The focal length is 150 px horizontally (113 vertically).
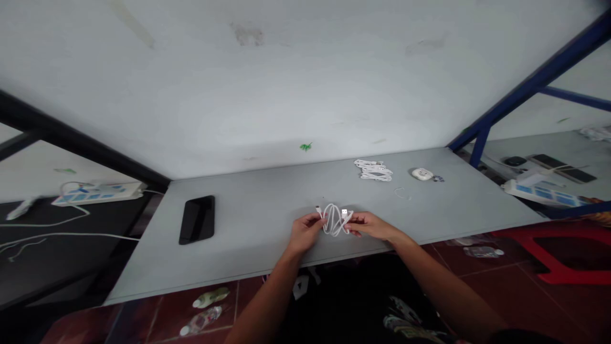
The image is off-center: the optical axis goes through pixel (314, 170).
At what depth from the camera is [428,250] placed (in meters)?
1.006

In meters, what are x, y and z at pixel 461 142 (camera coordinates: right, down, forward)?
(0.590, -0.148, 0.612)

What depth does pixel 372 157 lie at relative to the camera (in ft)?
1.968

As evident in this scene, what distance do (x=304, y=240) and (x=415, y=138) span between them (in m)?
0.607

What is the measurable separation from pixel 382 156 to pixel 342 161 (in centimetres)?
16.6

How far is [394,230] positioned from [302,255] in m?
0.221

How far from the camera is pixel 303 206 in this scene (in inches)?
18.44

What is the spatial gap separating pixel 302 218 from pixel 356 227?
0.132 m

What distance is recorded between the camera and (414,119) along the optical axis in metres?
0.563

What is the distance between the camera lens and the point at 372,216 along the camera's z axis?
1.227ft

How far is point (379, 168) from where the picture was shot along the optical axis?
554mm

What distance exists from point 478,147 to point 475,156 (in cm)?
4.7

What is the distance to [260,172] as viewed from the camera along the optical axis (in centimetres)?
54.8

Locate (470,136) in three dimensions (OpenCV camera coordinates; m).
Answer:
(0.590, -0.169, 0.576)

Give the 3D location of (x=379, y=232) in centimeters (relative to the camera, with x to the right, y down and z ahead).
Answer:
(15.0, 19.0, 35.0)

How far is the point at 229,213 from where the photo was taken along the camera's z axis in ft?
1.498

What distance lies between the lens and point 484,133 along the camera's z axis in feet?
1.773
